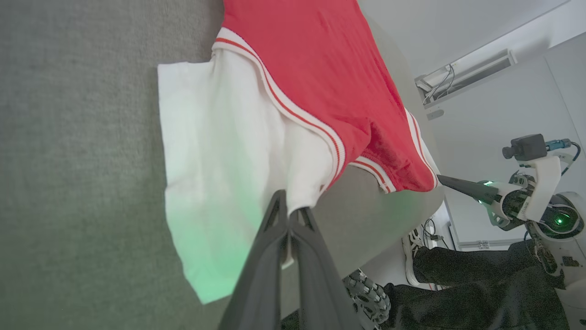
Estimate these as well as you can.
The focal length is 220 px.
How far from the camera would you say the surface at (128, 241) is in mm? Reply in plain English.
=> Looks like 122 millimetres.
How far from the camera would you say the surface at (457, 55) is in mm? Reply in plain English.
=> Looks like 1158 millimetres.
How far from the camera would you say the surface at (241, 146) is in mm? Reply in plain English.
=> Looks like 144 millimetres.
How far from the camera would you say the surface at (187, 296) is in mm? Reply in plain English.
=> Looks like 136 millimetres.
